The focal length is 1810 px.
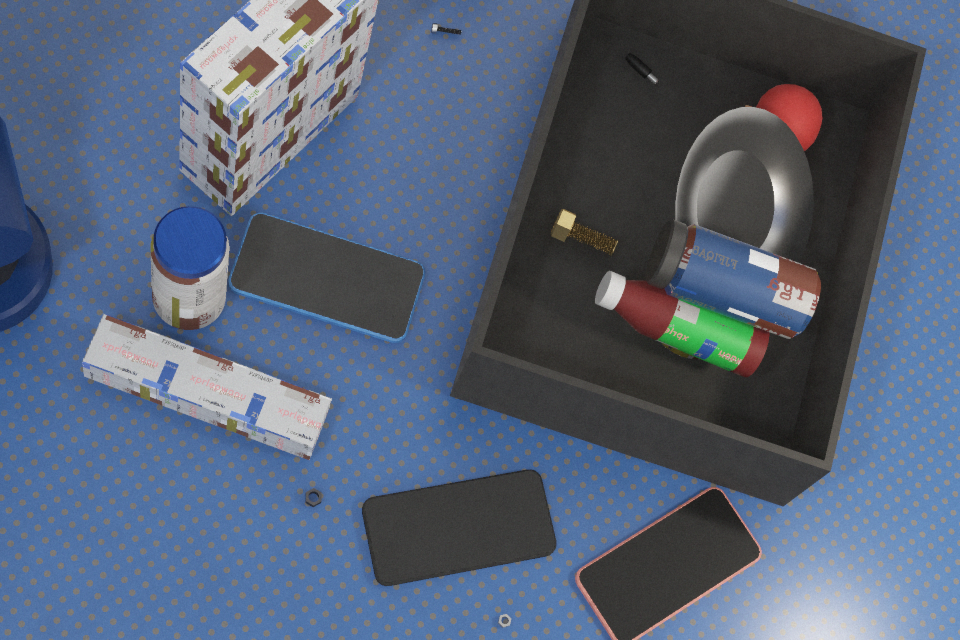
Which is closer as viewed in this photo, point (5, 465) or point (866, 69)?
point (5, 465)

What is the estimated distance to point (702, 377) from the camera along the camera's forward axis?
156.5 centimetres

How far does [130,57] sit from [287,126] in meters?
0.188

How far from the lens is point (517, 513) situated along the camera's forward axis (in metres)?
1.493

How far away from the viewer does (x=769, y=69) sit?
1.663 m

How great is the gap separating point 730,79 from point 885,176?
0.652ft

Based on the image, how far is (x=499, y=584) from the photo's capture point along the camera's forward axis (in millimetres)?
1479

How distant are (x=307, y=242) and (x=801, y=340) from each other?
441 mm

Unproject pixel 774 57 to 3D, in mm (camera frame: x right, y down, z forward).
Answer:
(268, -239, 1642)

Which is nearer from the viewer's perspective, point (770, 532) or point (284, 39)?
point (284, 39)

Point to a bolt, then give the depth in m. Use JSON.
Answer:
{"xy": [584, 234], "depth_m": 1.573}

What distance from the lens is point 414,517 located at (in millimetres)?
1478

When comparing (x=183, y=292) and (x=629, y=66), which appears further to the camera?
(x=629, y=66)

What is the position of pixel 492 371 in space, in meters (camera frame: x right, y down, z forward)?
(0.010, 0.041, 1.442)

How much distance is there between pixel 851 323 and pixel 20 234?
66.7 cm

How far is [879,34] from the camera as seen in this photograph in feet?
5.152

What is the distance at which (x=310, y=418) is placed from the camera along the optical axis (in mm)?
1459

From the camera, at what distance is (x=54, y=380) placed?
1477mm
